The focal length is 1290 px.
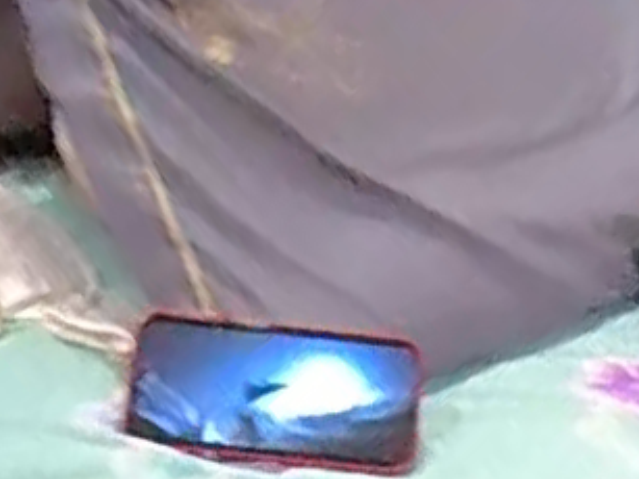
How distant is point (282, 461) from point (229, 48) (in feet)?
0.920

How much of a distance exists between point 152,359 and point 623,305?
1.100ft

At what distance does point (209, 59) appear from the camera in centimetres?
84.5

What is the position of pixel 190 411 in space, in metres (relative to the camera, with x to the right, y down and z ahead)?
(-0.071, 0.095, 0.718)

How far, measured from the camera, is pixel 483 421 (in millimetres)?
753

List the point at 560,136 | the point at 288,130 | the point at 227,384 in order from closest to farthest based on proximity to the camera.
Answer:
the point at 227,384 < the point at 288,130 < the point at 560,136

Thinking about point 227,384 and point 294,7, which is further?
point 294,7

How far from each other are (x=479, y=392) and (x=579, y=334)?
98mm

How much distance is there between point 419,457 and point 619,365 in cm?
17.5

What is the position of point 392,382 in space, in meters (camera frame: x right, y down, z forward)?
(0.041, 0.081, 0.728)

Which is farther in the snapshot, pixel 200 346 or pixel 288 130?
pixel 288 130

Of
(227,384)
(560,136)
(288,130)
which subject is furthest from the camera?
(560,136)

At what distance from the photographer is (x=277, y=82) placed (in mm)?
856

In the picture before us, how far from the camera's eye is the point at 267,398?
724 millimetres

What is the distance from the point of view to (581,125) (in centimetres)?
99.8

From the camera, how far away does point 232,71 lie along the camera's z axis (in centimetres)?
84.8

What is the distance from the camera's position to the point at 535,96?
0.992 m

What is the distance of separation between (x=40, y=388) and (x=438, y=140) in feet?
1.111

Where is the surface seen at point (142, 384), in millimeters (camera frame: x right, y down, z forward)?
(-97, 80, 718)

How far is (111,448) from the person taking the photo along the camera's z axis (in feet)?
2.284

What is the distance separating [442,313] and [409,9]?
0.255m

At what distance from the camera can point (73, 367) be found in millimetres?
759
